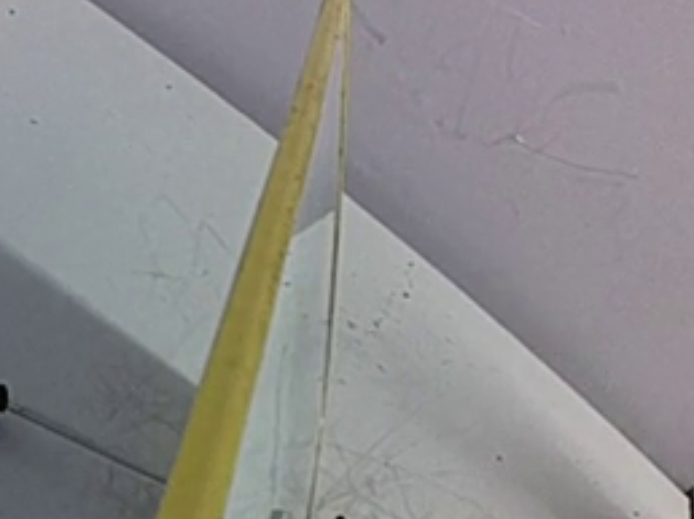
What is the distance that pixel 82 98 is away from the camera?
0.574 m

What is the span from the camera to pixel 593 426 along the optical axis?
0.652m

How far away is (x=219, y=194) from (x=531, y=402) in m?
0.253

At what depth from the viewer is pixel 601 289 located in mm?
689

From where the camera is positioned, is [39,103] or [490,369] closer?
[39,103]

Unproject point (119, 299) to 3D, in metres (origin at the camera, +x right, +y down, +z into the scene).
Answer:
(-0.111, 0.019, 0.437)

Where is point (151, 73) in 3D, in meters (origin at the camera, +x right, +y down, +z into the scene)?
(-0.142, -0.140, 0.665)

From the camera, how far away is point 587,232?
0.682 metres

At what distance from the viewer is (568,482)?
572 millimetres

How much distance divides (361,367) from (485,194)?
0.748ft

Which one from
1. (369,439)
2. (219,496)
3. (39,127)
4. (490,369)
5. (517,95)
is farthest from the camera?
(517,95)

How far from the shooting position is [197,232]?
529mm

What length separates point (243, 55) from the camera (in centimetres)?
72.3

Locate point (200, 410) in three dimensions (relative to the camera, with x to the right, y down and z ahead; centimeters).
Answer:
(-1.5, 1.6, 9.5)

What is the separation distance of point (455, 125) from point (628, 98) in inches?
5.19

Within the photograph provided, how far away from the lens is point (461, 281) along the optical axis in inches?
28.43

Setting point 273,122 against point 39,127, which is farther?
point 273,122

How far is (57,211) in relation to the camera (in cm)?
46.5

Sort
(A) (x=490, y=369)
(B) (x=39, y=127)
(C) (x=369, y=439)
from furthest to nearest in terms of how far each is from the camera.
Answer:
(A) (x=490, y=369) → (B) (x=39, y=127) → (C) (x=369, y=439)

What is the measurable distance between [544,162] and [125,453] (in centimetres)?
42.4

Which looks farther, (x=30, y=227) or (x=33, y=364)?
(x=30, y=227)

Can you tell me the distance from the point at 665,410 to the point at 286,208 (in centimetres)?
62.9

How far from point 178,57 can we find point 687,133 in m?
0.405
